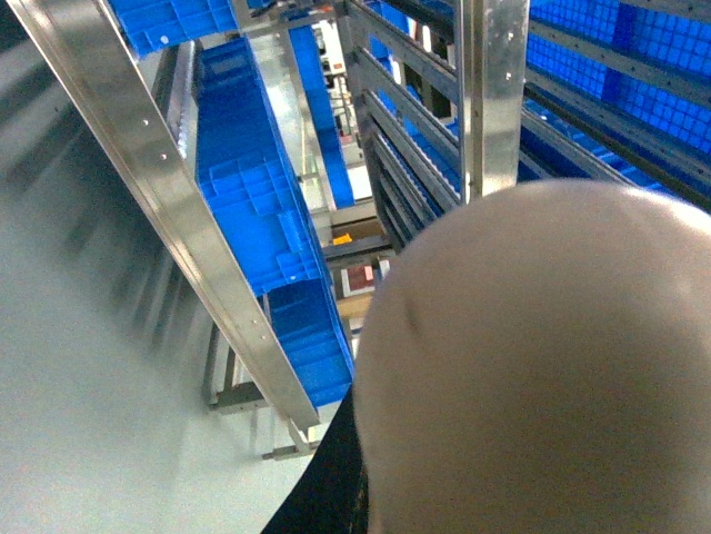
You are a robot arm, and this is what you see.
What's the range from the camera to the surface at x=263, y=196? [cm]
86.8
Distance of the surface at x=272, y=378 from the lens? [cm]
109.7
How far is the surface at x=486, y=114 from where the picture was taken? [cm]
73.0
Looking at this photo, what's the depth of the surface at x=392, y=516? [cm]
7.0
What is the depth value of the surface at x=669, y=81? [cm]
102.1
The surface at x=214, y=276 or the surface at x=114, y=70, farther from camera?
surface at x=214, y=276
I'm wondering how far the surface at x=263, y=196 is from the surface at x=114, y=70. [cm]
32.1
